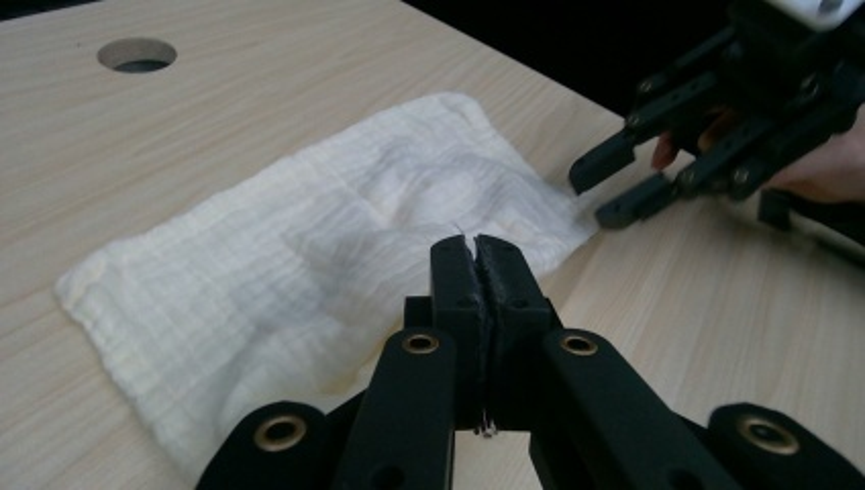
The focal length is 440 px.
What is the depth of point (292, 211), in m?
0.254
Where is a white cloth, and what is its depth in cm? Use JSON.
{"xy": [235, 307], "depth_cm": 21.1}
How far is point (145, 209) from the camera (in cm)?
23.6
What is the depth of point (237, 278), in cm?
22.0
